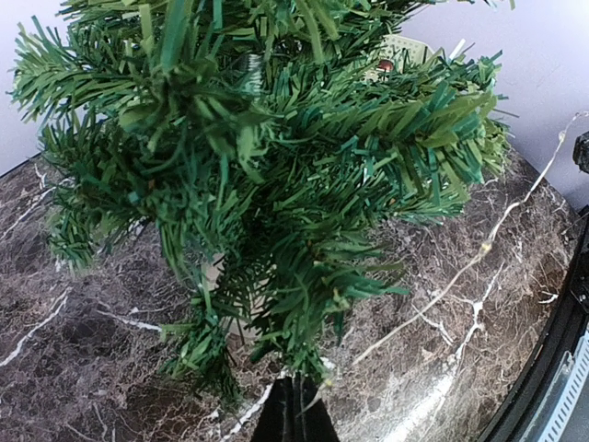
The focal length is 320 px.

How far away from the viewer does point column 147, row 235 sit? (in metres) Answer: 0.361
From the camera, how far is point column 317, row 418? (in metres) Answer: 0.066
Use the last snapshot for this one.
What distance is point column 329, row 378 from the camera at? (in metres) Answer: 0.293
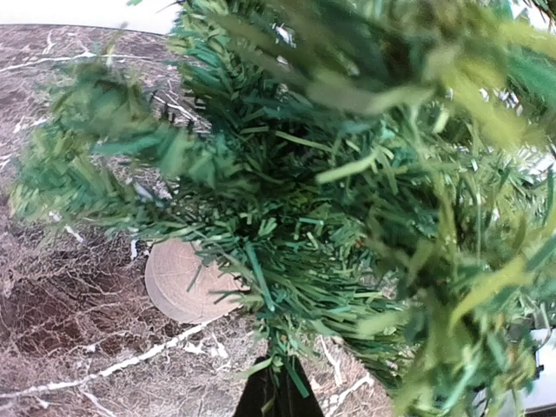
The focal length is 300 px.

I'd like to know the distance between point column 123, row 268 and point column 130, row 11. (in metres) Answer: 0.448
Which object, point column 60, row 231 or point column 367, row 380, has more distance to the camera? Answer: point column 367, row 380
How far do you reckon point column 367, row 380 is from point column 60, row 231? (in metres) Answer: 0.395
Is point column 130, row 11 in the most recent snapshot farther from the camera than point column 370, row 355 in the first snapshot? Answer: yes
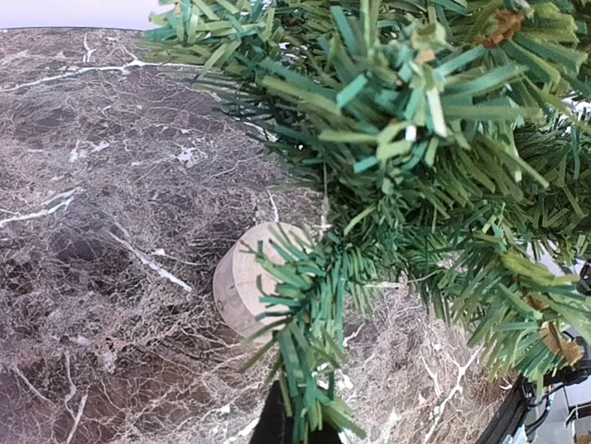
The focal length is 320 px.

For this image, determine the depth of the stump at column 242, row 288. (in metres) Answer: 0.226
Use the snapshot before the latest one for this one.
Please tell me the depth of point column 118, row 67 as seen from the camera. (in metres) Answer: 0.367
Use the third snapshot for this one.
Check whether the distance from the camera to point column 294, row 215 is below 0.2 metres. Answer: no
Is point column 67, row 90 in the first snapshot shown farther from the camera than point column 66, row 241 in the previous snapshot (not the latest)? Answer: no
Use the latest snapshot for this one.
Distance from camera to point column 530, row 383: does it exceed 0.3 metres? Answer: yes
